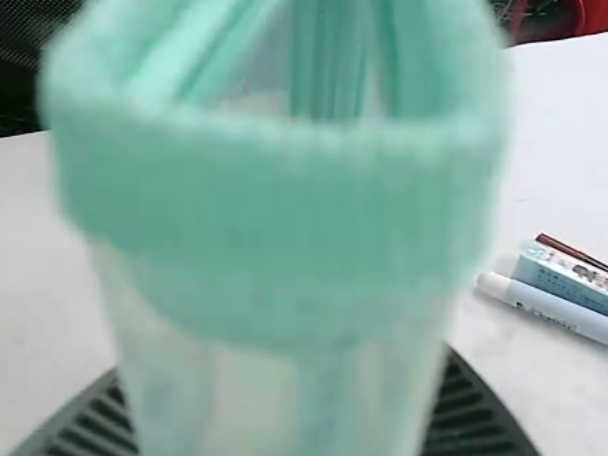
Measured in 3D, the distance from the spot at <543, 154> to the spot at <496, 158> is 3.2 cm.
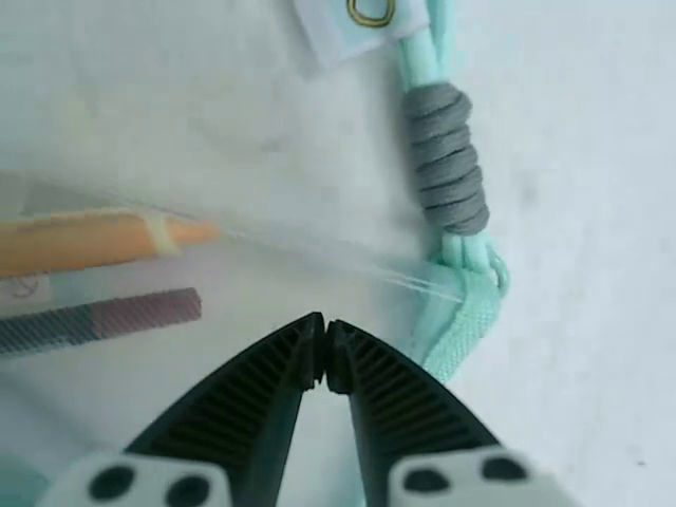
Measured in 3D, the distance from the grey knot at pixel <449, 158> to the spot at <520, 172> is 3.1 cm.
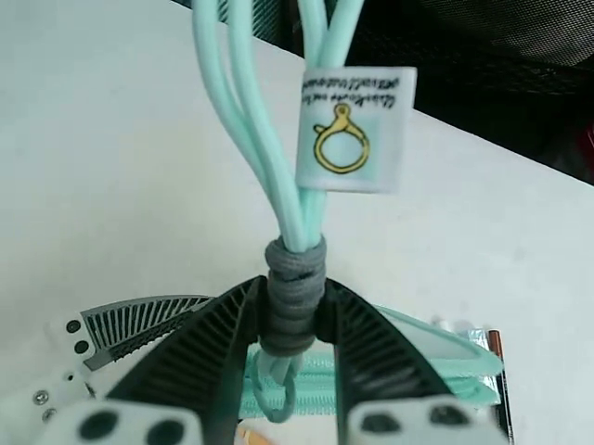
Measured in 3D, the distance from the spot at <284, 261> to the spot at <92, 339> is 11.9 cm.
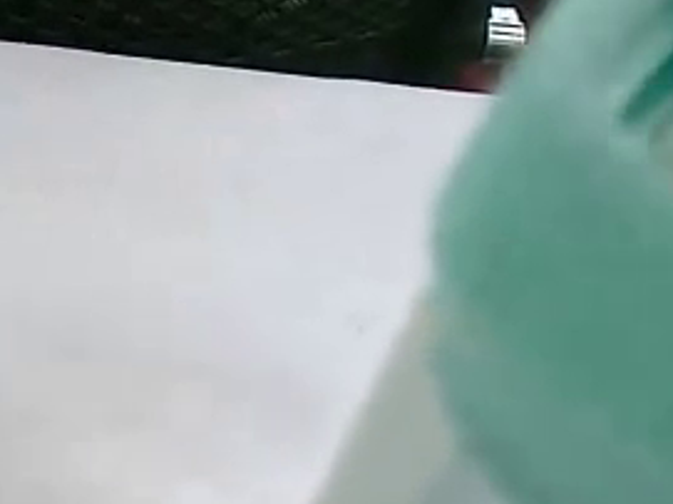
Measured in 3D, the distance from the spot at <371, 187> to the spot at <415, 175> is 1.8 cm.
